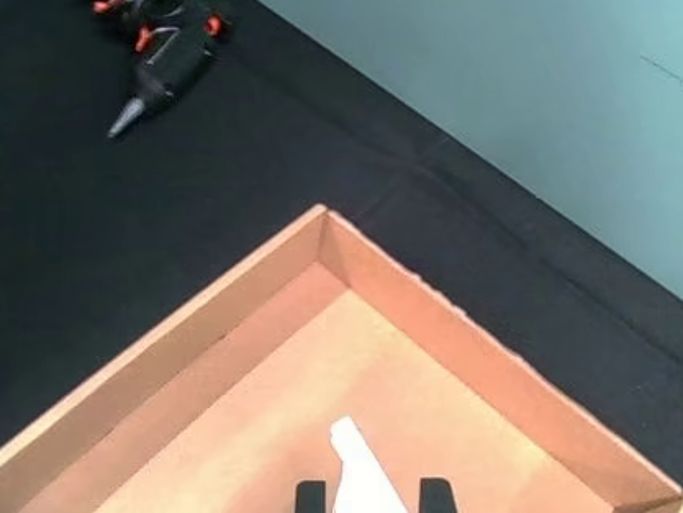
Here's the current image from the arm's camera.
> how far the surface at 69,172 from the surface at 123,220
4.4 cm
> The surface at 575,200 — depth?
71.7 cm
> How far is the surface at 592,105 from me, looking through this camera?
63.5 cm
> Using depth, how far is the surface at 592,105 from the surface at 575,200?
11.9 cm
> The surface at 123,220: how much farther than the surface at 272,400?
4.6 cm
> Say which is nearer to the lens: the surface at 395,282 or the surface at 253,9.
The surface at 395,282
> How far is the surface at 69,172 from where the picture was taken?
34.4 cm
